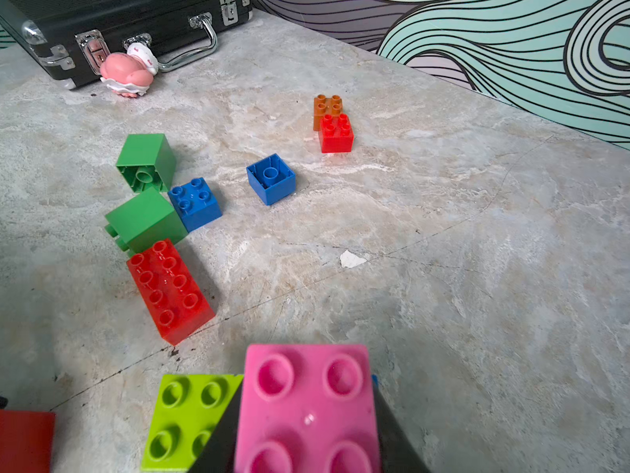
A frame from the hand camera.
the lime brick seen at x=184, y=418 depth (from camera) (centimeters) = 10.7
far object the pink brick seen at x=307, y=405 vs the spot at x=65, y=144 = spot at x=65, y=144
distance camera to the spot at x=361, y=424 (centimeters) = 6.4
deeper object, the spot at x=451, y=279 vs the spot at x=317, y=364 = spot at x=451, y=279
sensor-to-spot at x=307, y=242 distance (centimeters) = 22.2
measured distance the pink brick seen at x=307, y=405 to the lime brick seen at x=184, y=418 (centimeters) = 7.4
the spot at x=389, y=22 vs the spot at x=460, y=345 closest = spot at x=460, y=345
